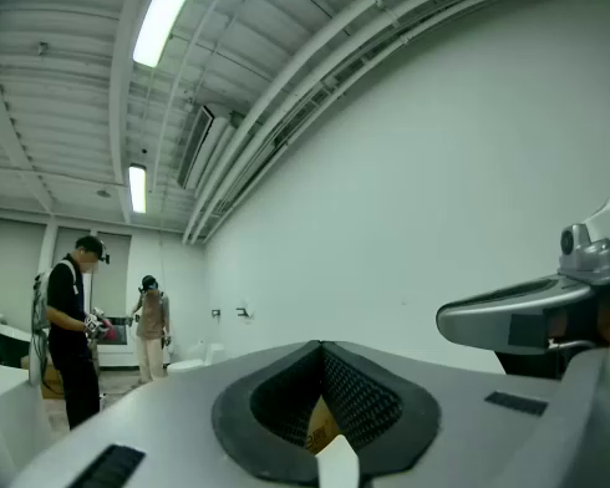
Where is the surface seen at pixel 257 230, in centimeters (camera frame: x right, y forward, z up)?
(-52.5, 203.5, 14.4)

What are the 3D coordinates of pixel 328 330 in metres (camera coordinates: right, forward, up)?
(0.146, 1.153, -0.568)

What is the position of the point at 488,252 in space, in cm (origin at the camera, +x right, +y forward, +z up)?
(76.3, 58.2, -2.8)

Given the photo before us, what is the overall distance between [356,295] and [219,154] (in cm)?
190.7

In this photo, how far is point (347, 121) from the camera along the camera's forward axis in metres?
1.271

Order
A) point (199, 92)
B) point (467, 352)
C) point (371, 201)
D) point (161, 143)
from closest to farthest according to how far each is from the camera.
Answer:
point (467, 352) → point (371, 201) → point (199, 92) → point (161, 143)

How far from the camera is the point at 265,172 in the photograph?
201.2 cm

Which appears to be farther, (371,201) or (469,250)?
(371,201)

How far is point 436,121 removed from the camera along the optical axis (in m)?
0.794

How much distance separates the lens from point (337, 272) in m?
1.165

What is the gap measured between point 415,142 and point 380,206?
42.1cm

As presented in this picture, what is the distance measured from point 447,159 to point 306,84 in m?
1.110

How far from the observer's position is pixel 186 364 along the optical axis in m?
1.718

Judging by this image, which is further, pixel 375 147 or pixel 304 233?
pixel 304 233

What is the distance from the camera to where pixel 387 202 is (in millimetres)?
975

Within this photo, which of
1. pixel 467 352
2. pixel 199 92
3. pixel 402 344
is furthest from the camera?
pixel 199 92

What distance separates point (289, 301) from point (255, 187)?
4.794ft

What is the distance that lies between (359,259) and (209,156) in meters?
1.910

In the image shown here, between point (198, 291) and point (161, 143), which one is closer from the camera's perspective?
point (161, 143)

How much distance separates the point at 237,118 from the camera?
161.3cm

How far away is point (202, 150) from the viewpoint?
1749 millimetres

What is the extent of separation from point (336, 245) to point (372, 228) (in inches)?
10.61

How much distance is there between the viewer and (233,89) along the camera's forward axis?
1.411 m
